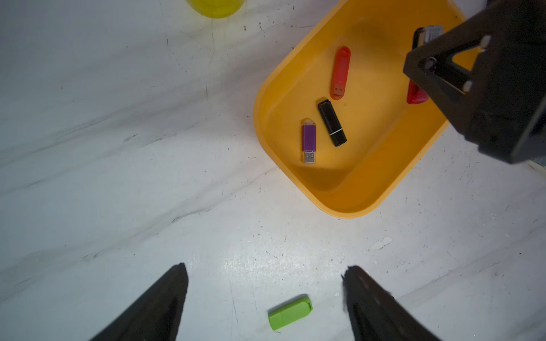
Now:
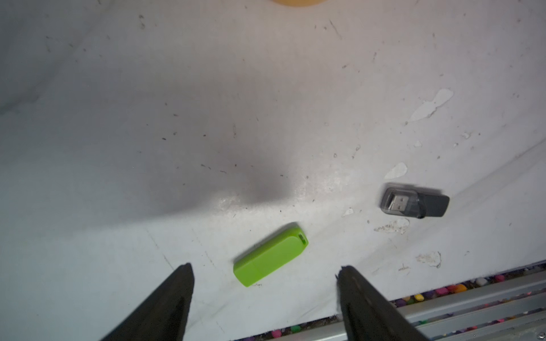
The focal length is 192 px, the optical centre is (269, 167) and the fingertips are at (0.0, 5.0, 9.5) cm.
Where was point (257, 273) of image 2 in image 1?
[281, 322]
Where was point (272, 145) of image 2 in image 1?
[301, 248]
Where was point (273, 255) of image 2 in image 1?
[292, 312]
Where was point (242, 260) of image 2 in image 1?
[274, 311]
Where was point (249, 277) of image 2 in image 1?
[276, 324]
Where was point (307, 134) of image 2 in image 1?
[319, 246]
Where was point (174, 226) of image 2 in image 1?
[243, 282]
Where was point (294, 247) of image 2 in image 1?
[304, 310]
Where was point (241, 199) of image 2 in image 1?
[280, 273]
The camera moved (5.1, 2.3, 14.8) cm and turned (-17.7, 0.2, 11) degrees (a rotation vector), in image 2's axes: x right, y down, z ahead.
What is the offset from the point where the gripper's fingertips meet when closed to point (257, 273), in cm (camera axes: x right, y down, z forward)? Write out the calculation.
Same point in image 1: (281, 322)
Lens distortion: small
With the camera's turn undone = (281, 322) rotated by (17.7, -0.2, -11) degrees = (298, 238)
Parallax in x = 298 - 257 = 41 px
Pixels from centre = 298 - 269 = 29 px
Depth = (focal length * move right - pixels from centre * move ahead) / parallax = (192 * 5.1 - 29 * 14.8) / 41 = (979.2 - 429.2) / 41 = 550 / 41 = 13.4 cm
Right of the camera: about -0.8 cm
Down from the camera: about 6.9 cm
Offset = (right, down, depth) - fingertips = (-0.8, 6.9, 13.4) - (0.0, 5.0, 9.5) = (-0.8, 1.9, 3.9) cm
Would closing now pinch that exact spot? no
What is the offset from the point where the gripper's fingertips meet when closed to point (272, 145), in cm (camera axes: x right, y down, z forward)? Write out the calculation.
Same point in image 1: (301, 248)
Lens distortion: small
With the camera's turn undone = (301, 248) rotated by (17.7, -0.2, -11) degrees = (306, 178)
Parallax in x = 306 - 272 = 34 px
Pixels from centre = 306 - 269 = 37 px
Depth = (focal length * move right - pixels from centre * move ahead) / parallax = (192 * 5.1 - 37 * 14.8) / 34 = (979.2 - 547.6) / 34 = 431.6 / 34 = 12.7 cm
Right of the camera = (x - centre x) * depth / focal length = (272 - 269) * 12.7 / 192 = 0.2 cm
Down from the camera = (y - centre y) * depth / focal length = (145 - 167) * 12.7 / 192 = -1.5 cm
Offset = (right, down, depth) - fingertips = (0.2, -1.5, 12.7) - (0.0, 5.0, 9.5) = (0.2, -6.5, 3.2) cm
Would closing now pinch that exact spot? no
